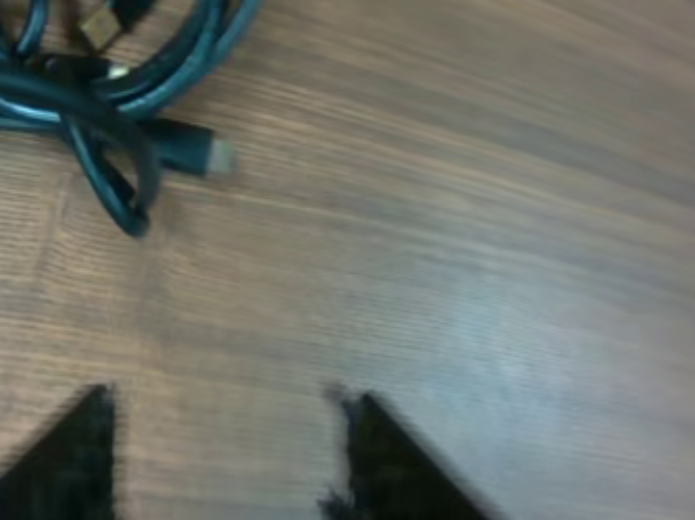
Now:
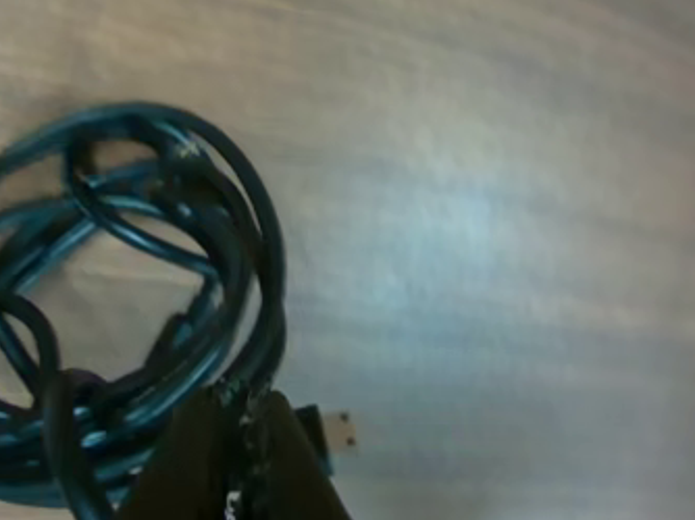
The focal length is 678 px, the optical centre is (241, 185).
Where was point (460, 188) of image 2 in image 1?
[532, 395]
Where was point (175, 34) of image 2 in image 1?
[246, 251]
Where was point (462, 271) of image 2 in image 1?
[536, 483]
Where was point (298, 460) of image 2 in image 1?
on the gripper
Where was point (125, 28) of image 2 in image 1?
[198, 246]
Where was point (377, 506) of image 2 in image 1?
out of view
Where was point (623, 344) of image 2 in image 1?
out of view
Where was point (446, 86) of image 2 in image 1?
[515, 291]
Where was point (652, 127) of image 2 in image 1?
out of view
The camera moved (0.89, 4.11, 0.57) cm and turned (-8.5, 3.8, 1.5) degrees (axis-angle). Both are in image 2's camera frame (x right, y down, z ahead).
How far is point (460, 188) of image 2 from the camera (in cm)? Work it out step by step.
In image 1: (532, 395)
Lens distortion: small
Corrected for the turn = (532, 395) rotated by (8.5, -3.8, -1.5) degrees = (475, 278)
Disparity in y = 278 - 188 = 90 px
Pixels from centre = 278 - 185 = 93 px
Depth = (focal length · move down - pixels from centre · move ahead) / disparity = (678 · 4.11 - 93 · 0.57) / 90 = (2786.58 - 53.01) / 90 = 2733.57 / 90 = 30.4 cm
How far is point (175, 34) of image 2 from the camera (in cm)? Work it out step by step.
In image 1: (246, 251)
Lens distortion: small
Corrected for the turn = (246, 251) rotated by (8.5, -3.8, -1.5) degrees = (201, 151)
Disparity in y = 151 - 34 = 117 px
Pixels from centre = 151 - 185 = -34 px
Depth = (focal length · move down - pixels from centre · move ahead) / disparity = (678 · 4.11 - (-34) · 0.57) / 117 = (2786.58 - (-19.38)) / 117 = 2805.96 / 117 = 24.0 cm
